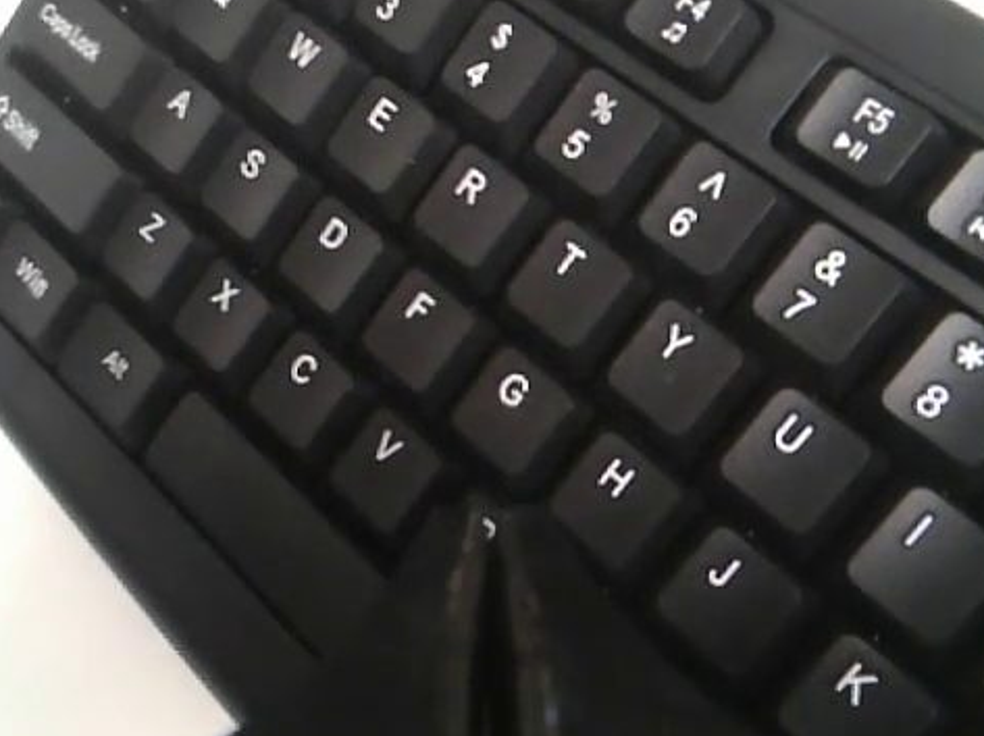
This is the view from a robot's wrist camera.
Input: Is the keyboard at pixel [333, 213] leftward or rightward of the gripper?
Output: Looks like left.
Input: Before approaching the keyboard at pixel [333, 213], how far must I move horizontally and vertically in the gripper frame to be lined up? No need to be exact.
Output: Move 2 cm left and 4 cm up.
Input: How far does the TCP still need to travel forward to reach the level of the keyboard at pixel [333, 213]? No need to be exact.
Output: Approximately 6 cm.
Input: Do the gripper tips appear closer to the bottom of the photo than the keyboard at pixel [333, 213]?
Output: Yes.
